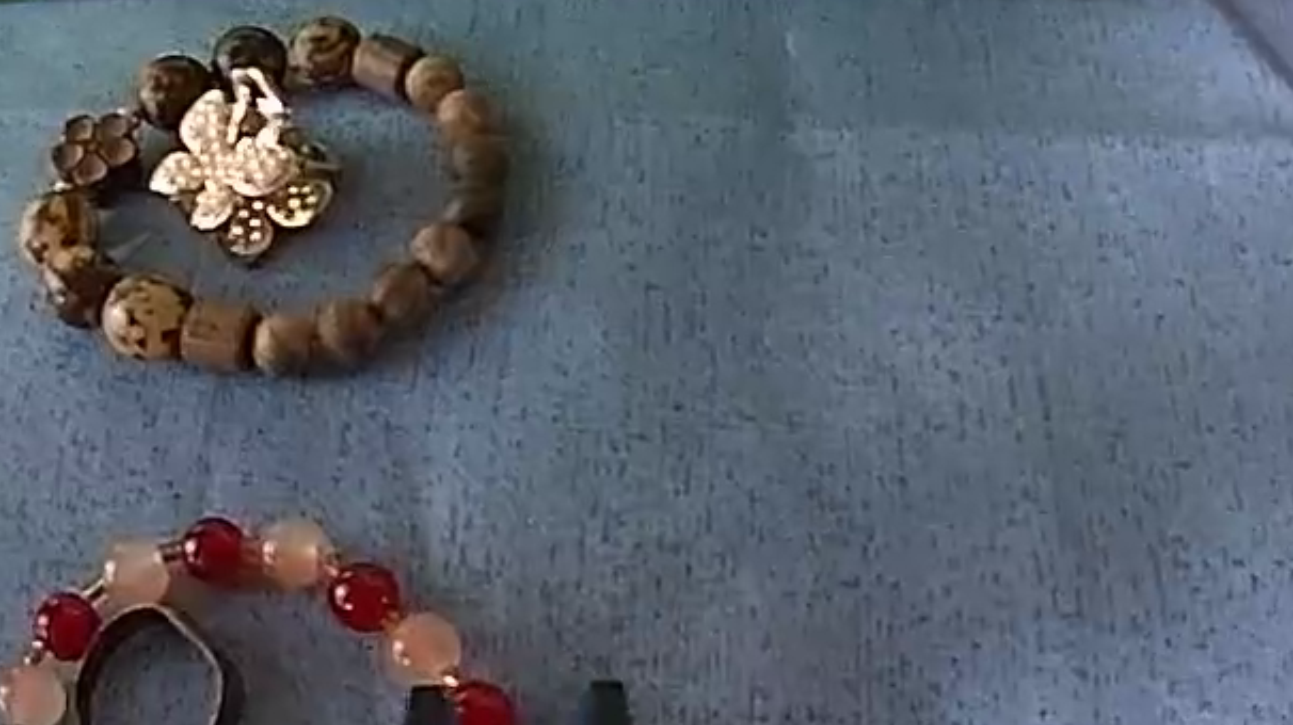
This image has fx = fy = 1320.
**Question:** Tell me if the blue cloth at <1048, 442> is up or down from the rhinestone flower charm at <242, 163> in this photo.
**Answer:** Down

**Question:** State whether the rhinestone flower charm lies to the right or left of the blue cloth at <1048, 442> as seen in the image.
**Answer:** Left

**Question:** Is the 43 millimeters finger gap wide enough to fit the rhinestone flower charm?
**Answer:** Yes

